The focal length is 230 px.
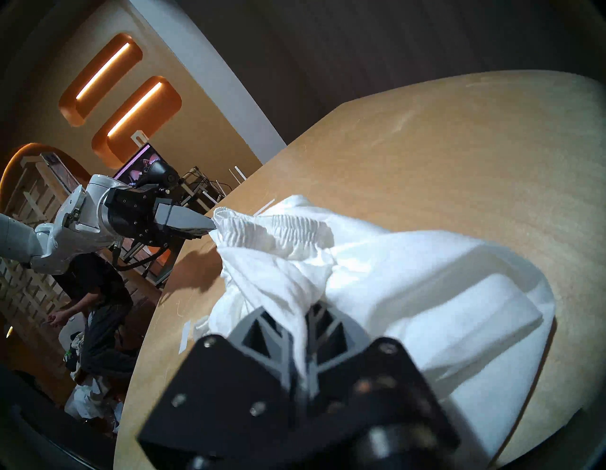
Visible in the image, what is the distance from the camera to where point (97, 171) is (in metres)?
1.808

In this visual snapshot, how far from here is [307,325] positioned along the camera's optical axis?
9.1cm

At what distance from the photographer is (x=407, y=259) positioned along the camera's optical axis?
0.108m

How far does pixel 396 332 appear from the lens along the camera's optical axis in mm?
92

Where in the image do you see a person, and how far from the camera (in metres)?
(98, 295), 1.230 metres

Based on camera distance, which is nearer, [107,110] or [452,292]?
[452,292]

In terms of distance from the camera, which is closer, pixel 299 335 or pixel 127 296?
pixel 299 335

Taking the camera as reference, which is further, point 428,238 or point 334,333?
point 428,238

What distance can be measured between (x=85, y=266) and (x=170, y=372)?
1.499m

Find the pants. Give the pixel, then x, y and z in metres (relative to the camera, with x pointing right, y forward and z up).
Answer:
(410, 278), at (0.049, 0.099, -0.020)

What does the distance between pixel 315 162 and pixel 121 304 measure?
1.607m

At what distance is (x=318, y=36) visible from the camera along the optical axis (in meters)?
1.352

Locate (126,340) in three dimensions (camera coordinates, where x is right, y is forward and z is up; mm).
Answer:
(-1177, 1380, -732)

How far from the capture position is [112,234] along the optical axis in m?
0.308

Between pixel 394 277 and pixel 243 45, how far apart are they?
238.8 cm

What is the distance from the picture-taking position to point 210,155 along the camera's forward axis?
1.909 metres

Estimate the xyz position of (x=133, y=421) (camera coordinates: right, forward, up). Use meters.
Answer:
(-0.160, 0.173, -0.182)

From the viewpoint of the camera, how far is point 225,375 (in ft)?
0.200

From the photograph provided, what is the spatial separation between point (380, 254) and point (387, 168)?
137mm
